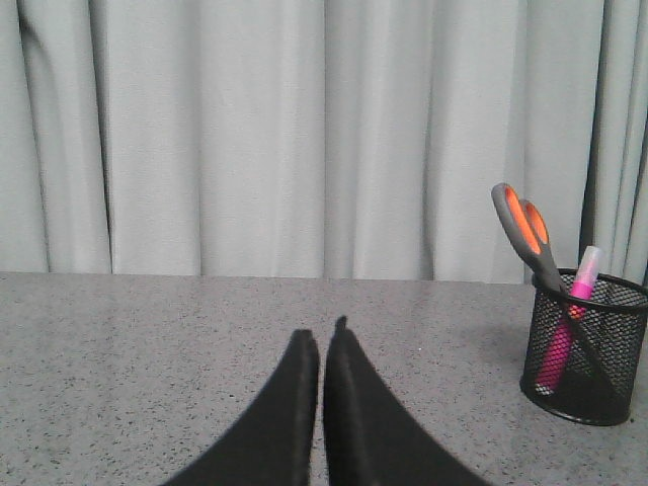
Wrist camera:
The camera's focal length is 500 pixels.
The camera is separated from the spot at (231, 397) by 38 cm.
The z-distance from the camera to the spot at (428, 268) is 70 cm.
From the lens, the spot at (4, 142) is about 56 cm away.
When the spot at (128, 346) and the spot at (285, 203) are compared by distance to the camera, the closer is the spot at (128, 346).
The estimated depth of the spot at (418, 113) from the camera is 63 cm.
